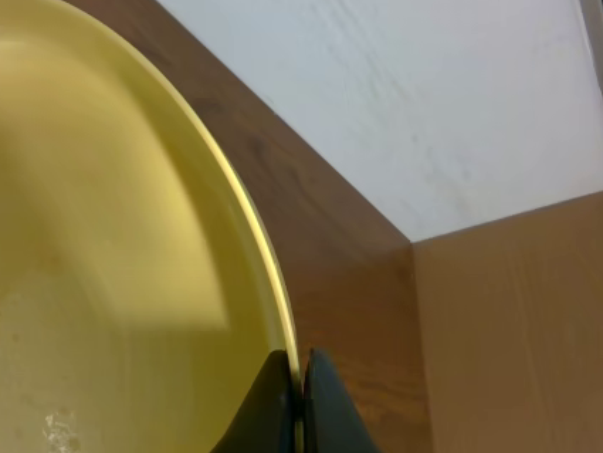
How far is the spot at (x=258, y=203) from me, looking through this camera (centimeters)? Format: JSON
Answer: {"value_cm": 53}
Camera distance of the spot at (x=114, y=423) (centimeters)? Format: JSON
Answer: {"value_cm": 12}
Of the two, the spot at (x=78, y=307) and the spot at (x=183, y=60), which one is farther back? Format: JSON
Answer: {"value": "spot at (x=183, y=60)"}
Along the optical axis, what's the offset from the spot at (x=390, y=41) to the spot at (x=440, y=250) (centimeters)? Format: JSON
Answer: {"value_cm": 34}
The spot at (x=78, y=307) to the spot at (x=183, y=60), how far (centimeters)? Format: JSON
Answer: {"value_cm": 42}
